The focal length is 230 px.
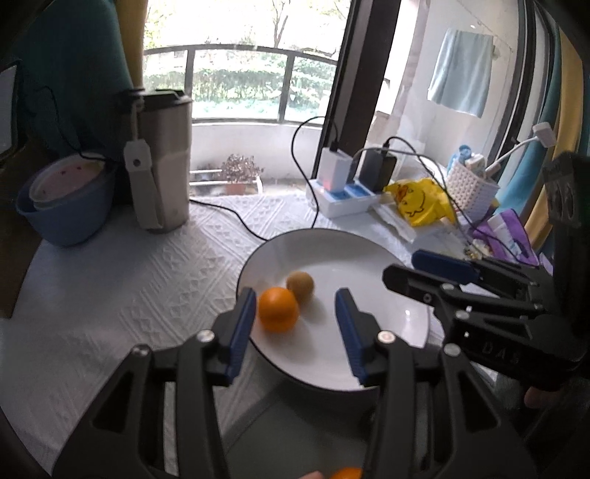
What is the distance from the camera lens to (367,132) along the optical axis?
1.272 ft

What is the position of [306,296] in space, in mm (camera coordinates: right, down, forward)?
(12, 50, 190)

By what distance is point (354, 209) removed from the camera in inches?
13.43

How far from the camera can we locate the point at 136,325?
0.153 m

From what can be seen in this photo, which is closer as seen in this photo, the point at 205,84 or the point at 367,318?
the point at 367,318

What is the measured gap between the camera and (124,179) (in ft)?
0.751

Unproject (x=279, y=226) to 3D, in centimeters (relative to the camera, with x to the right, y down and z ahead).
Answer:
(-1.8, -1.6, 29.6)

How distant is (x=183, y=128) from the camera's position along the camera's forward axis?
19.1cm

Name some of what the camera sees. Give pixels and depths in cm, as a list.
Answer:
- brown kiwi (299, 282): 19.0 cm
- white plate (376, 258): 24.4 cm

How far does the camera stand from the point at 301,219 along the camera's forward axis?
0.315 metres

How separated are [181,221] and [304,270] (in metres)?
0.163

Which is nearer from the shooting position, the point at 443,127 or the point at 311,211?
the point at 311,211

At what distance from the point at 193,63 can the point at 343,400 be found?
6.107ft

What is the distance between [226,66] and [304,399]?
1.840 meters

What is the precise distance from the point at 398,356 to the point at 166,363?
0.085 m

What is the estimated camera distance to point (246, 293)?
11.2cm

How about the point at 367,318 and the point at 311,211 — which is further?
the point at 311,211

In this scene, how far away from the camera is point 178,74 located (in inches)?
45.21
